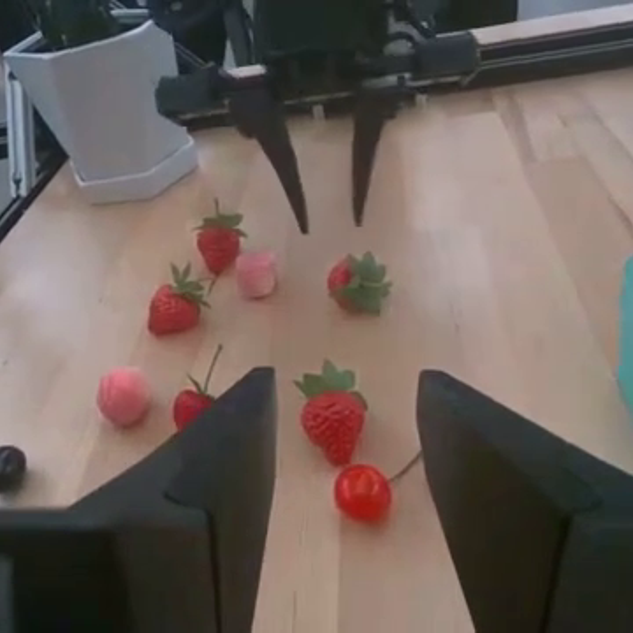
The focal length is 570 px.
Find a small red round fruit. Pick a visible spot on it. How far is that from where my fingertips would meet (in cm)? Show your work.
Where the fingertips would meet: at (349, 412), depth: about 10.9 cm
Small red round fruit: at (363, 493), depth: about 25.1 cm
Ahead = object depth - fingertip depth = 25.1 - 10.9 = 14.2 cm
Right of the fingertips: about 2.0 cm
Down from the fingertips: about 6.0 cm
Distance = sqrt(ahead^2 + right^2 + down^2) = sqrt(14.2^2 + 2.0^2 + 6.0^2) = 15.5 cm
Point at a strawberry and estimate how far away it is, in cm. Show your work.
Position in the image: (334, 422)
Edge pixels: (303, 425), (364, 402)
Size in pixels = sqrt((364 - 303)^2 + (425 - 402)^2) = 65 px
Physical size: about 3.3 cm
Depth = focal length * physical size / size in pixels = 570 * 3.3 / 65 = 28.9 cm
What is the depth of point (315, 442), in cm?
28.5
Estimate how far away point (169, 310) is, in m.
0.376
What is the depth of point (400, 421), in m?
0.300
